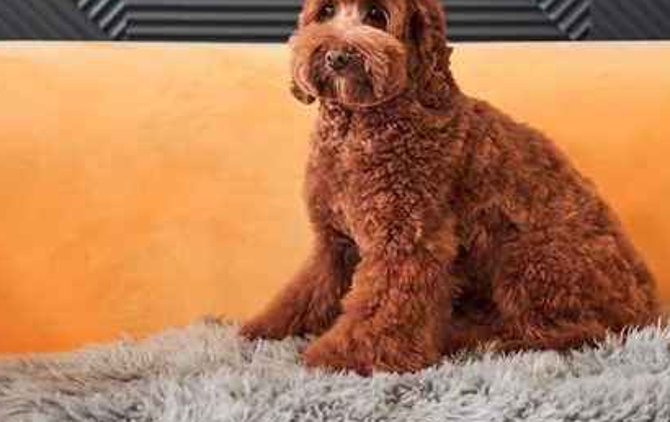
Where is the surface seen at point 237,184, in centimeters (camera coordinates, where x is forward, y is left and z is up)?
(216, 20, 6)

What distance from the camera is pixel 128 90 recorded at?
86.1 inches

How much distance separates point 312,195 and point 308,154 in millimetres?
252

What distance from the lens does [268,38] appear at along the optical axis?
2675 millimetres

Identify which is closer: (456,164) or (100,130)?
(456,164)

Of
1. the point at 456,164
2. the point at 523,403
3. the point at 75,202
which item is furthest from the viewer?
the point at 75,202

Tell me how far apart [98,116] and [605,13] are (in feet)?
4.31

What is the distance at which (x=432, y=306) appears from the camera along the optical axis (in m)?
1.72

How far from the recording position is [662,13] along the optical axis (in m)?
2.60

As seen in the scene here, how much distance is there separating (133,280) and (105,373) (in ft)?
1.56

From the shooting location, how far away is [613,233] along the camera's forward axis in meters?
1.84

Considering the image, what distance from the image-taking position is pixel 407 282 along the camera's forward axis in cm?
170

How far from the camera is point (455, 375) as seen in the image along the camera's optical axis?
157cm

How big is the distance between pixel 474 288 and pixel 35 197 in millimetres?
925

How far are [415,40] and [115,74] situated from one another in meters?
0.77

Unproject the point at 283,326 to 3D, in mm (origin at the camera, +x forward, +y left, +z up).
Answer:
(1936, 98, -219)

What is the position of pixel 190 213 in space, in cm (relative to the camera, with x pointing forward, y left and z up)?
(215, 30, -1)

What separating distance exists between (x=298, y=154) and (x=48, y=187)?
0.52m

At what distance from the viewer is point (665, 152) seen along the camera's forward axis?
6.86 ft

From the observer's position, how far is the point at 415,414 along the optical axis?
1419 mm

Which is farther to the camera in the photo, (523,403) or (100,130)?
(100,130)

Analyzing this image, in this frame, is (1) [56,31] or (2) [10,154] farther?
(1) [56,31]

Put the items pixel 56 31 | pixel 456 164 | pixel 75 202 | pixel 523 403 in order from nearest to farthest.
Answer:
pixel 523 403
pixel 456 164
pixel 75 202
pixel 56 31
